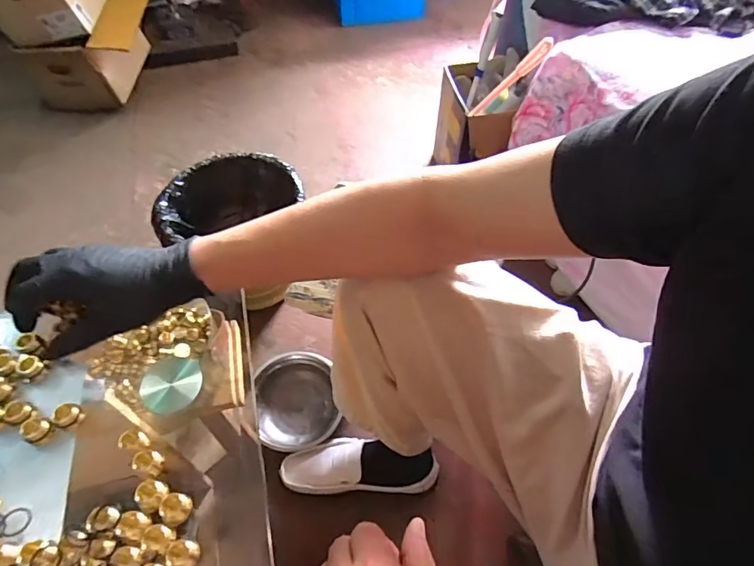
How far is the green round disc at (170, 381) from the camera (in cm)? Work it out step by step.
Edges: (139, 385), (202, 385)
Physical size ≈ 5.5 cm
Size in the image = 202 - 139 = 63 px
Focal length ≈ 470 px
Depth = focal length * physical size / size in the image = 470 * 5.5 / 63 = 41.0 cm
